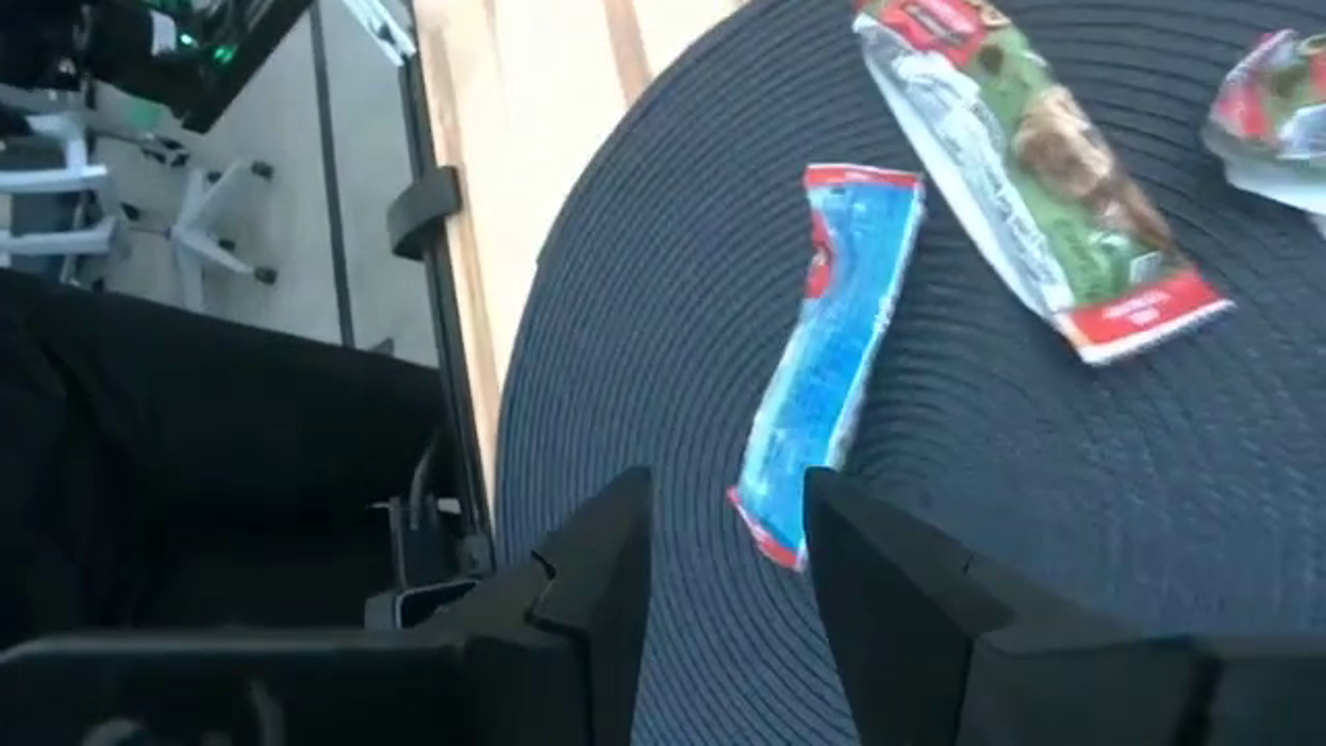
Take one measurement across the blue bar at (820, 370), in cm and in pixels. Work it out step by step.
Physical size ≈ 12.6 cm
Edge pixels: (774, 560), (870, 166)
Apparent size = sqrt((870 - 774)^2 + (560 - 166)^2) = 406 px
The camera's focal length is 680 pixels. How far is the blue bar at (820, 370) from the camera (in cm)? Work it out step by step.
Depth = focal length * physical size / apparent size = 680 * 12.6 / 406 = 21.1 cm
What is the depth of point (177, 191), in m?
2.63
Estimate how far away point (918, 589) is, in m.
0.07
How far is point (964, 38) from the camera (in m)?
0.18
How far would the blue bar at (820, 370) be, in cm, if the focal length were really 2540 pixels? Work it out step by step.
Depth = focal length * physical size / apparent size = 2540 * 12.6 / 406 = 78.8 cm
